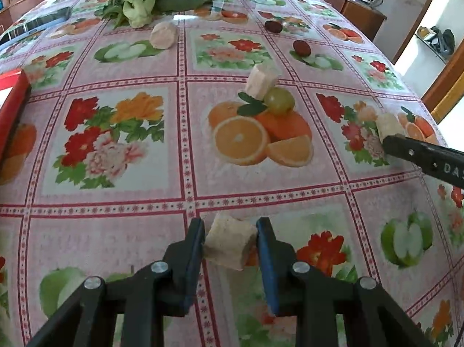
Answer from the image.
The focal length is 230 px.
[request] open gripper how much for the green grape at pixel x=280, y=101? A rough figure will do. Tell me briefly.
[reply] The breadth of the green grape at pixel x=280, y=101 is about 25 mm.
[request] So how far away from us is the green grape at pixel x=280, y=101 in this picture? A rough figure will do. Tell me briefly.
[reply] The green grape at pixel x=280, y=101 has a depth from the camera of 182 mm.
